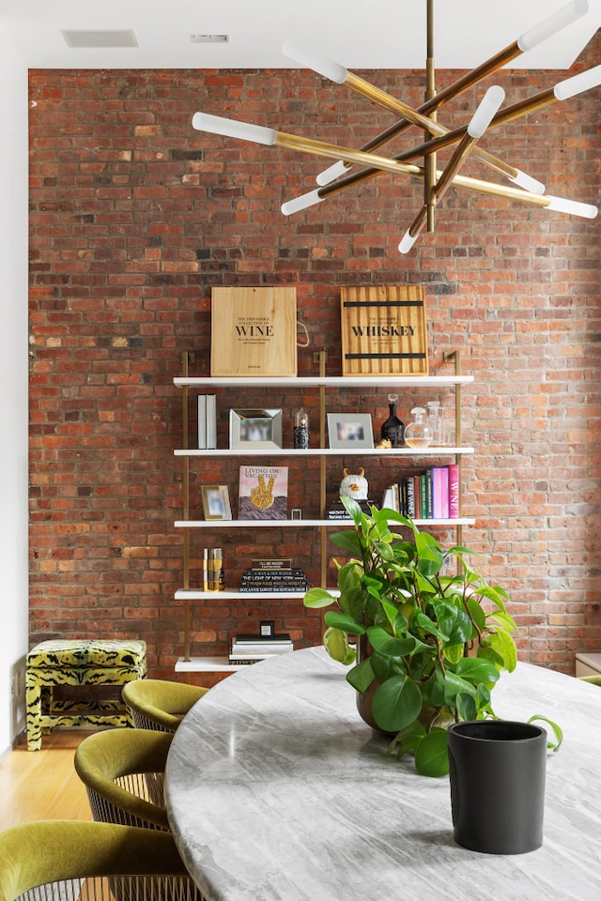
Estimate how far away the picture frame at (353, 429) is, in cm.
434.4
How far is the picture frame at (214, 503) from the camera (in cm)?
430.1
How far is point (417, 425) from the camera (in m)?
4.250
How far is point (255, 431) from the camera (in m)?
4.301
